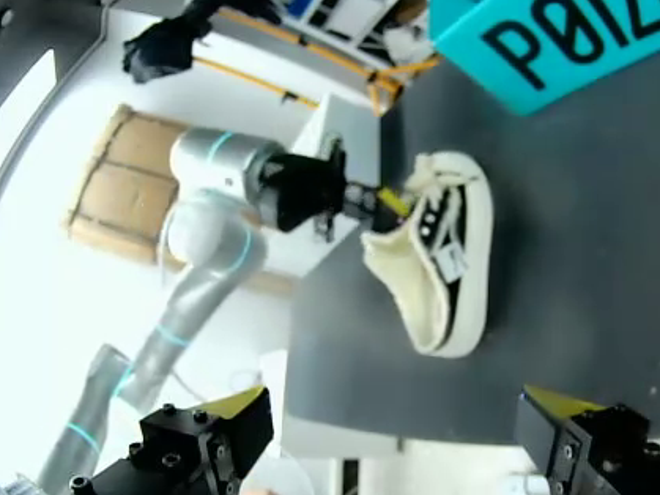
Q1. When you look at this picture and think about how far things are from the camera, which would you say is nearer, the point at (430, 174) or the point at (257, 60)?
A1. the point at (430, 174)

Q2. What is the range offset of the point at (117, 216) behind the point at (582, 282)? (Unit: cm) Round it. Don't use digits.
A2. one hundred twenty centimetres

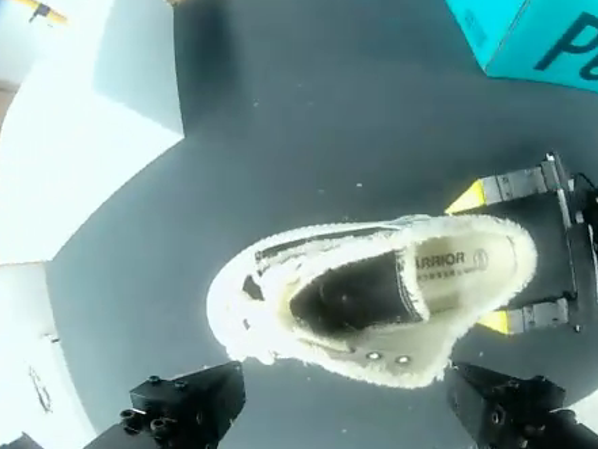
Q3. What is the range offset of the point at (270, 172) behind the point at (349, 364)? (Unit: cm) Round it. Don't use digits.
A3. twelve centimetres

